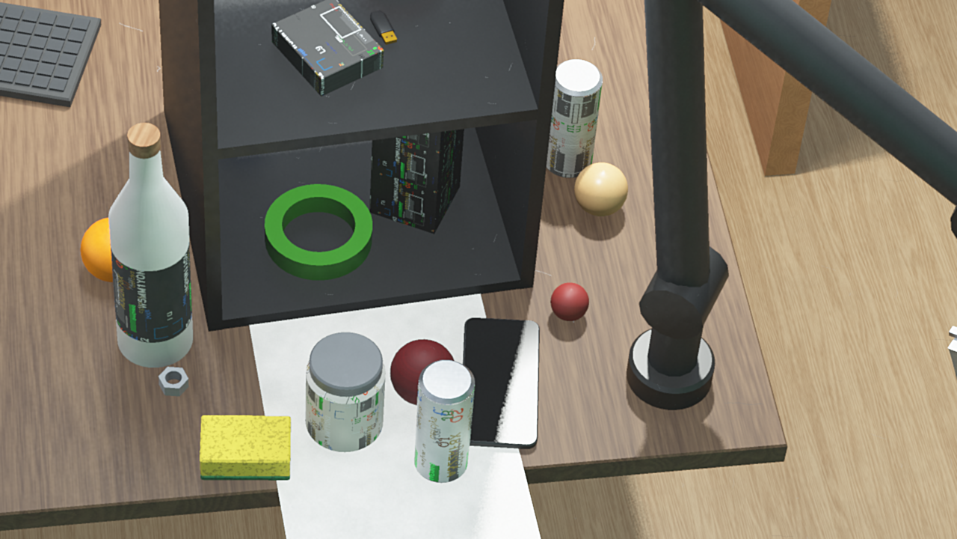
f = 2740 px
<question>Depth reading at the bottle at pixel (150,259) (feet)? Return JSON.</question>
<answer>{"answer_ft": 8.6}</answer>
<question>What's the depth of the spot at pixel (257,474) in this frame (feet)? Return JSON.</question>
<answer>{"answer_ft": 8.7}</answer>
<question>Work out how far the ball at pixel (601,189) is from the camera's viewpoint. [feet] Return JSON.</question>
<answer>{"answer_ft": 9.4}</answer>
<question>camera to the box at pixel (327,46) distance pls
[feet] Return JSON.</question>
<answer>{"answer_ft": 8.7}</answer>
<question>Find the depth of the can at pixel (443,421). [feet] Return JSON.</question>
<answer>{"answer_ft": 8.5}</answer>
<question>What's the distance to the spot at pixel (680,215) from the camera position (feet)? Return JSON.</question>
<answer>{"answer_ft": 8.4}</answer>
